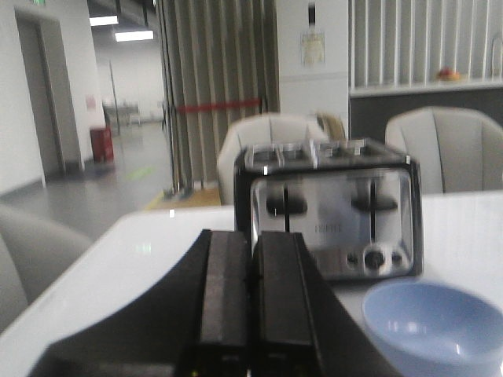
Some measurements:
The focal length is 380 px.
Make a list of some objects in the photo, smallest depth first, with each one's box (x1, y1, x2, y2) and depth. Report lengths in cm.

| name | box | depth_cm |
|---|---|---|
| blue bowl | [363, 279, 503, 377] | 42.7 |
| silver black toaster | [234, 139, 423, 280] | 51.1 |
| white chair | [0, 203, 92, 332] | 69.1 |
| white chair | [385, 107, 503, 193] | 138.3 |
| white chair | [217, 113, 329, 205] | 160.1 |

